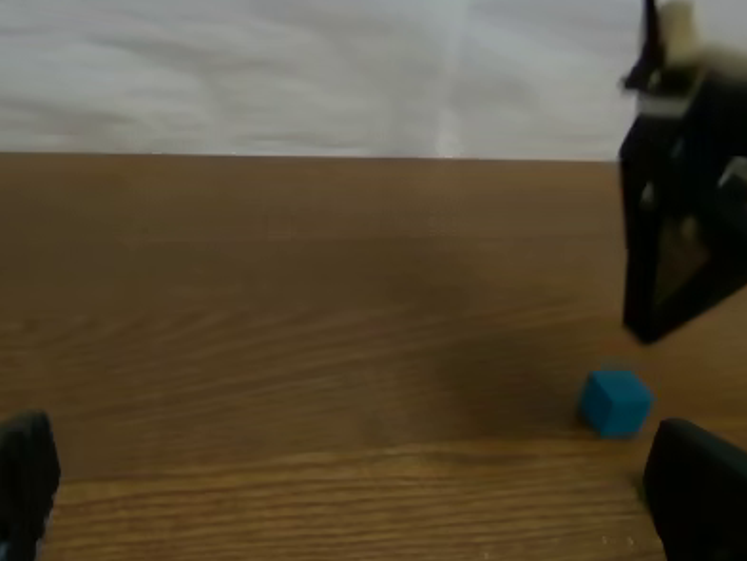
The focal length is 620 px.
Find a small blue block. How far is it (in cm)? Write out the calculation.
Pixel: (616, 398)
Edge pixels: (616, 371), (616, 436)
Apparent size = 436 - 371 = 65 px
True size ≈ 3.6 cm
Distance = focal length × true size / apparent size = 620 × 3.6 / 65 = 34.3 cm
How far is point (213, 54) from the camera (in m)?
0.588
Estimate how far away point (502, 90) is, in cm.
66.3
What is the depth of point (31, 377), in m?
0.345
